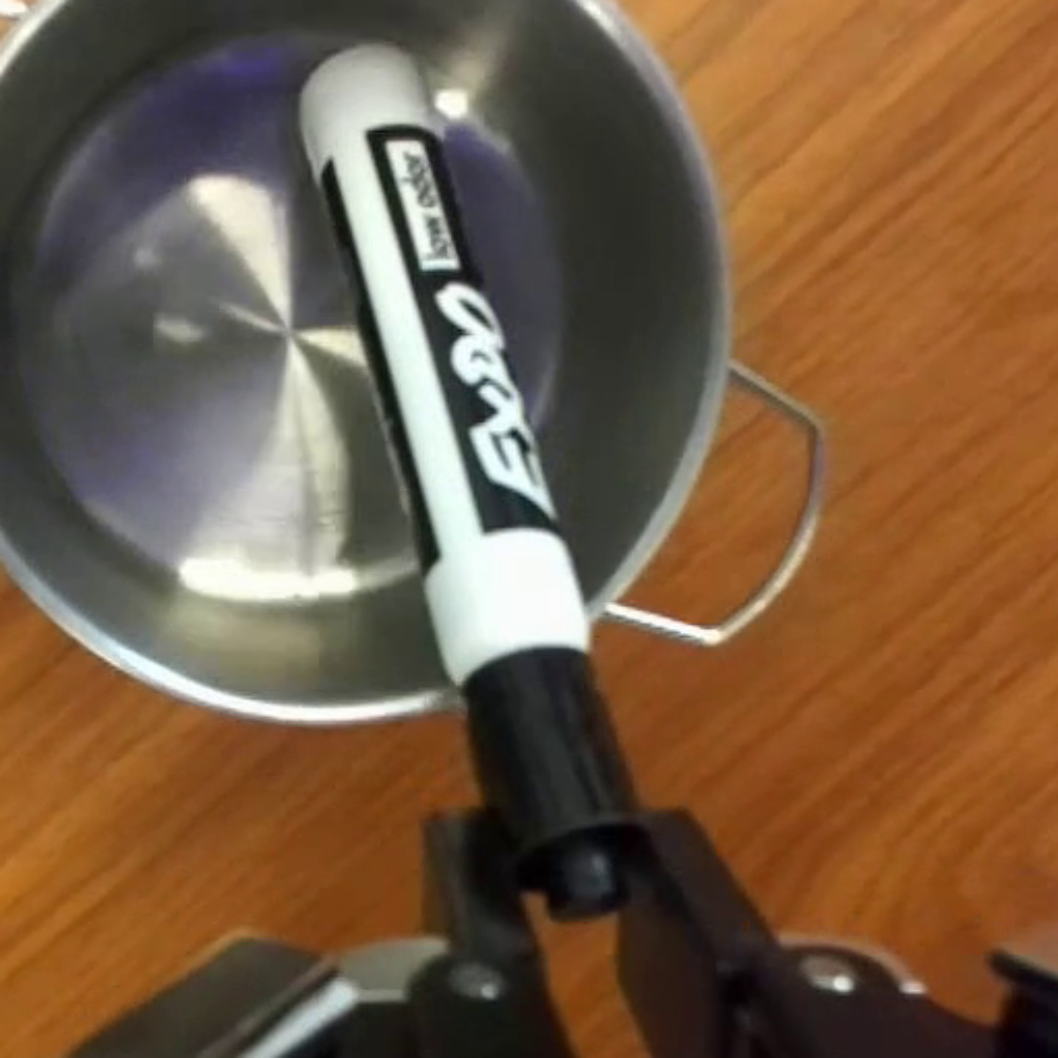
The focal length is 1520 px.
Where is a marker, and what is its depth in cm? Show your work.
Position in the image: (497, 570)
Opposite edges: (411, 498), (541, 464)
Span in the image = √((541 - 411)² + (498 - 464)²) = 134 px
True span ≈ 1.6 cm
Distance from the camera = focal length × true span / span in the image = 1520 × 1.6 / 134 = 18.1 cm
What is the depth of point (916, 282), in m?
0.244
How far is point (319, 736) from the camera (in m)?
0.258
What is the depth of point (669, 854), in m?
0.155
